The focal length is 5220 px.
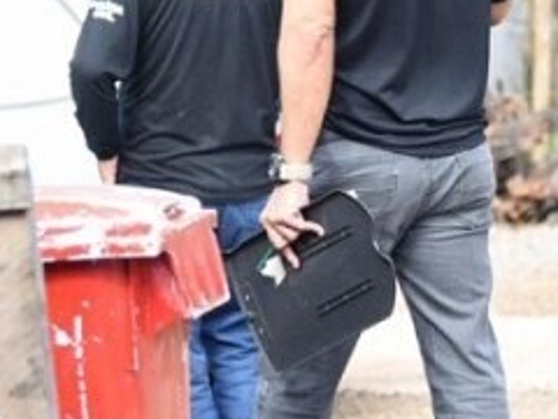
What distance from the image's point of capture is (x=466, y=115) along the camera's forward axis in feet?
40.3

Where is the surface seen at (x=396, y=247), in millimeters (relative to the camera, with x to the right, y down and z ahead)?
(276, 90, 12289)

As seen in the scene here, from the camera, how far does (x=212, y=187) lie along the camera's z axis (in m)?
13.7

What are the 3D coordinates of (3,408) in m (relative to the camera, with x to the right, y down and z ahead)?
(-0.39, 0.29, 7.48)

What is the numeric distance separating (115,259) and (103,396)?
32 cm

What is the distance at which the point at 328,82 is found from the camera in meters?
12.0

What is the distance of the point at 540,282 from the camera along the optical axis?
91.4ft

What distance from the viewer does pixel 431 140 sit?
12.2 m

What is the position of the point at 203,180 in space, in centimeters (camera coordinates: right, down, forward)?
(-20, -8, 1373)

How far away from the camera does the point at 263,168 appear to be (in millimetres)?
13850

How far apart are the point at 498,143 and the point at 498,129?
0.21 metres

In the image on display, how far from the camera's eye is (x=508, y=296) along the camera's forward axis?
27011mm

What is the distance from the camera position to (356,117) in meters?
12.2

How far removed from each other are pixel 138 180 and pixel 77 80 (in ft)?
1.37

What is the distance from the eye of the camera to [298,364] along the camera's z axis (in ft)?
39.8
